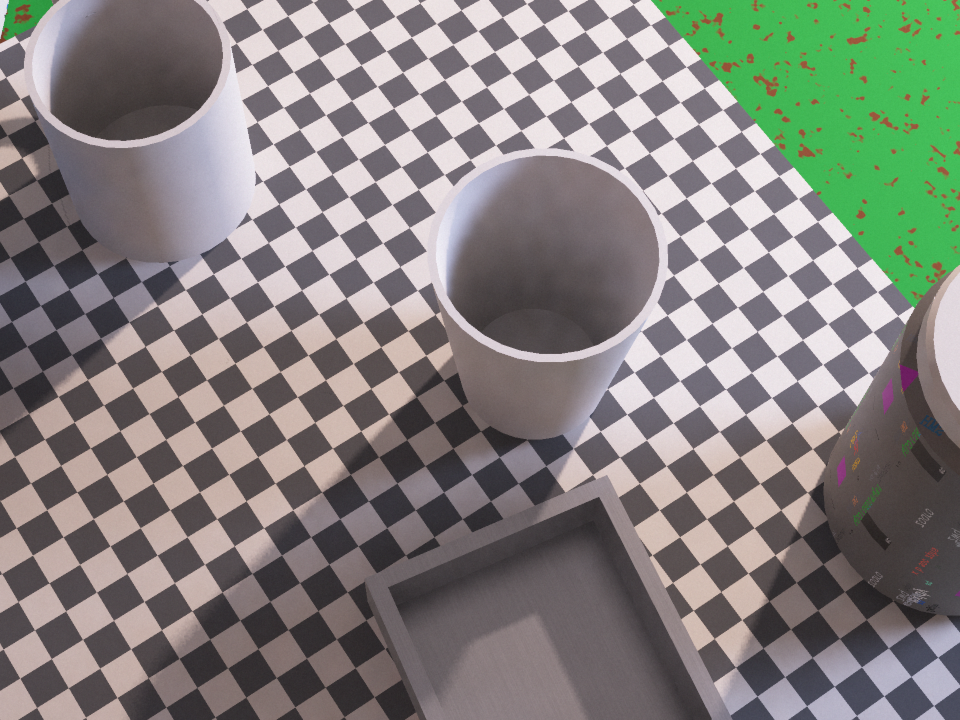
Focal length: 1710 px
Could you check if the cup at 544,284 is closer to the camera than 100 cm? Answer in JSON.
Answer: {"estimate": true}
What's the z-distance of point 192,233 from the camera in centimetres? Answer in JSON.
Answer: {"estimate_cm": 68.0}
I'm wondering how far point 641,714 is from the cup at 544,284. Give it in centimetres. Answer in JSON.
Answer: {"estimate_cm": 16.9}
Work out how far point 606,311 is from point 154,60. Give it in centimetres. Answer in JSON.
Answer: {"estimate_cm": 21.0}
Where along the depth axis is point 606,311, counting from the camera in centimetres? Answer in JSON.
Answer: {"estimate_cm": 65.5}
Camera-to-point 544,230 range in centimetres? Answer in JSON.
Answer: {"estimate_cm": 63.9}
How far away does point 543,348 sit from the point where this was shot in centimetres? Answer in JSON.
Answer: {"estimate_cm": 67.8}
